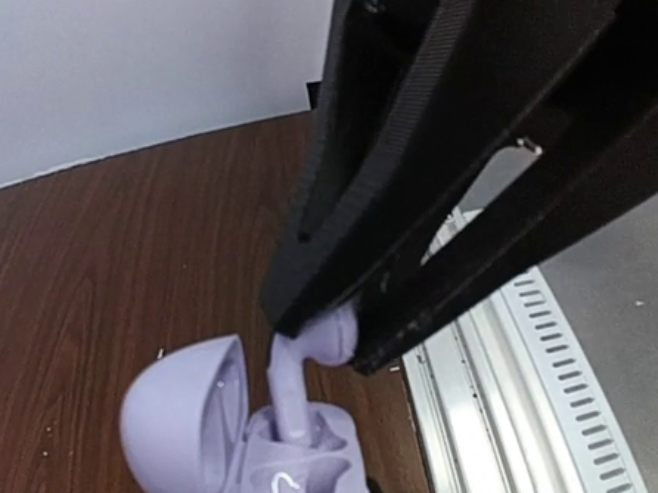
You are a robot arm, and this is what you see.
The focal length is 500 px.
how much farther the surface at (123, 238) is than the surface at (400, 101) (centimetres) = 43.2
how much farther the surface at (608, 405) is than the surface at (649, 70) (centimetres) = 22.2
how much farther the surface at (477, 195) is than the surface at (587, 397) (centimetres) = 16.1
